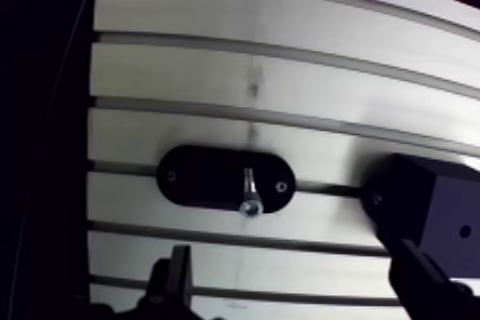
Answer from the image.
> Would you mind estimating how wide the black oval holder at (197, 176) is? [meters] Answer in JSON.
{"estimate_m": 0.045}
> What's the physical length of the black oval holder at (197, 176)? [meters] Answer in JSON.
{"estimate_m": 0.106}
> Compute the depth of the black oval holder at (197, 176) in camera coordinates. [meters] Answer in JSON.
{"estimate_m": 0.300}
